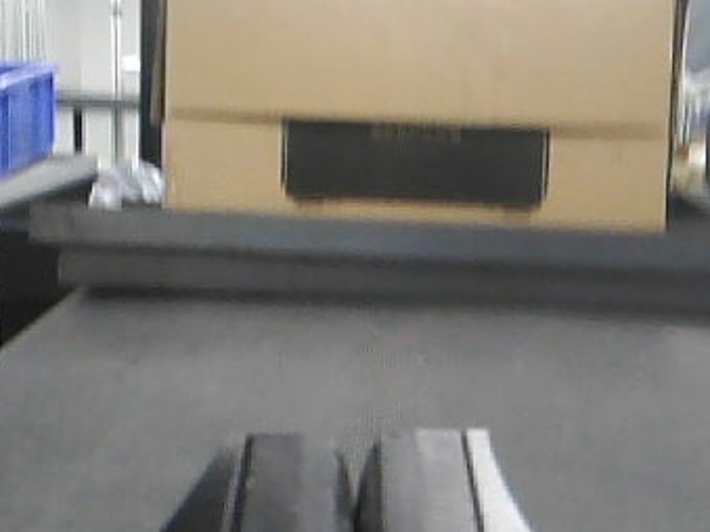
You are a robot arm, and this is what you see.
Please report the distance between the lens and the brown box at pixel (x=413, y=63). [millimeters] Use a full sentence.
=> The brown box at pixel (x=413, y=63) is at a depth of 932 mm.
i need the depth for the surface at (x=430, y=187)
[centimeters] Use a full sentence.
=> Measured from the camera, the surface at (x=430, y=187) is 94.8 cm away.
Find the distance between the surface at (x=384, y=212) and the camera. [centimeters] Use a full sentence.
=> Seen from the camera, the surface at (x=384, y=212) lies at a depth of 95.2 cm.
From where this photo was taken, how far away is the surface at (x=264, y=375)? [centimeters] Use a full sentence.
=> From where the picture was taken, the surface at (x=264, y=375) is about 75.1 cm away.
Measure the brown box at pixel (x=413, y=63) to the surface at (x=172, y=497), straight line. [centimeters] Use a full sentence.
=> The Euclidean distance from the brown box at pixel (x=413, y=63) to the surface at (x=172, y=497) measures 50.2 cm.
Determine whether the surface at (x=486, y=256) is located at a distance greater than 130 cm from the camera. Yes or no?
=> no
